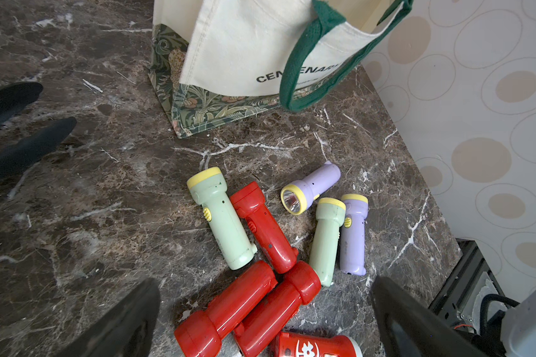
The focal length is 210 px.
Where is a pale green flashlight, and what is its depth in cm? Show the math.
Position in the image: (221, 223)
Edges: (200, 172), (244, 265)
Span in pixels = √((244 − 200)² + (265 − 172)²) = 103 px
True span ≈ 11.9 cm
Depth = focal length × true span ÷ span in pixels = 210 × 11.9 ÷ 103 = 24.3 cm
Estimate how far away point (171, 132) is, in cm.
30.8
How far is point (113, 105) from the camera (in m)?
0.285
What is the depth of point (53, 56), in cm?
27.3
